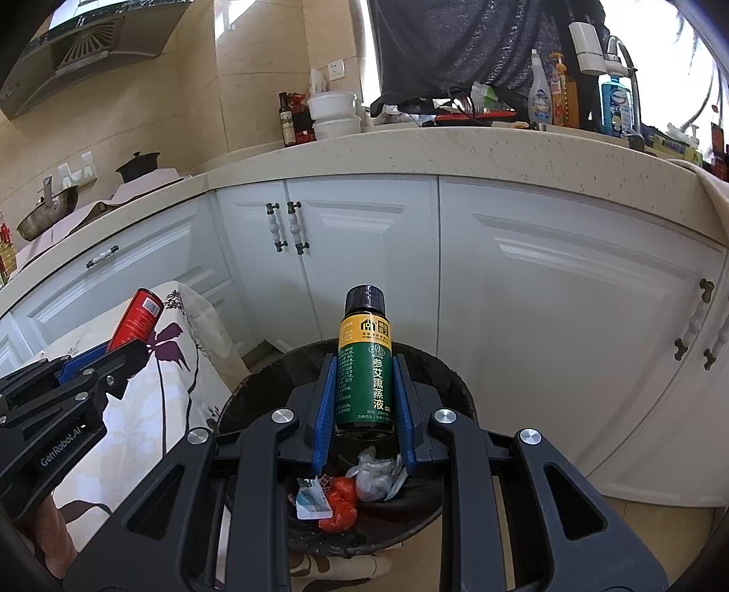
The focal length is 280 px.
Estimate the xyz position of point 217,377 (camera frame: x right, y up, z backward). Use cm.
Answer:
(-24.6, -13.8, -40.5)

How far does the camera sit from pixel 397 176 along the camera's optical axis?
0.384m

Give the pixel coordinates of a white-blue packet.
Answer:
[312, 499]

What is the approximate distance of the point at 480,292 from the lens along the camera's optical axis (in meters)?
0.393

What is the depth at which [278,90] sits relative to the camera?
86.1 cm

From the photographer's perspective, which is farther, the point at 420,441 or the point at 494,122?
the point at 494,122

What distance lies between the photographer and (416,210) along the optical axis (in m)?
0.397

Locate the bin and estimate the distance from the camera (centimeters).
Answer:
(255, 392), 31.7 centimeters

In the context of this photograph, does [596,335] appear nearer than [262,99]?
Yes

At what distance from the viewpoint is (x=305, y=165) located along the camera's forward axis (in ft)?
1.488

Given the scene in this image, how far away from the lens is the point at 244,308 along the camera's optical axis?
0.999 meters

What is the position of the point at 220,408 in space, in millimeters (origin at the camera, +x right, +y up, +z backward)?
(-199, -156, -324)

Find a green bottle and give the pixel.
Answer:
(363, 369)

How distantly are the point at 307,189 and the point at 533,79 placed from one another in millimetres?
771

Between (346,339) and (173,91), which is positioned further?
(173,91)

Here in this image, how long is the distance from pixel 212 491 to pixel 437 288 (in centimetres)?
42.5

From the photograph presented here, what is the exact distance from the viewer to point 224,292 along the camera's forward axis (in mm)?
912

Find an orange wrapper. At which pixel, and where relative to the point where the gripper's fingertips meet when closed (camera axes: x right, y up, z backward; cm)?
(340, 501), offset (-3.4, -22.2, -15.1)

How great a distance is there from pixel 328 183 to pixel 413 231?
0.178 metres

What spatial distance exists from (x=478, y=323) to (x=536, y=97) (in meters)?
0.716

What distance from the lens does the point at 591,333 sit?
29.3 cm
